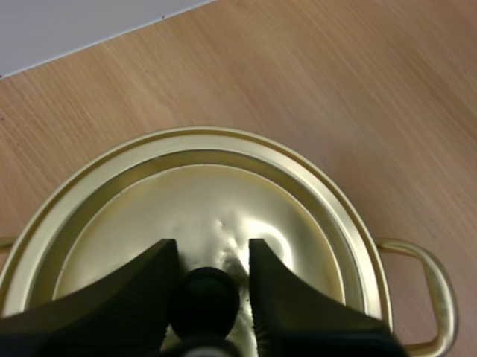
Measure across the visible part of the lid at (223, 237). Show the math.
Actual size: about 16.3 cm
Endpoints: (39, 210), (379, 260)
Size in the image = sqrt((379 - 39)^2 + (260 - 210)^2) = 344 px
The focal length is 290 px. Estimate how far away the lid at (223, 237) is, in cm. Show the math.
Distance from the camera = focal length * actual size / size in the image = 290 * 16.3 / 344 = 13.7 cm
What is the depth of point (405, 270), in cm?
21.7
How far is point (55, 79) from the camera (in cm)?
23.0
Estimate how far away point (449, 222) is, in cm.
23.4
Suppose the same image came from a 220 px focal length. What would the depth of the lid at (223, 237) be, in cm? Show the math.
Distance from the camera = focal length * actual size / size in the image = 220 * 16.3 / 344 = 10.4 cm
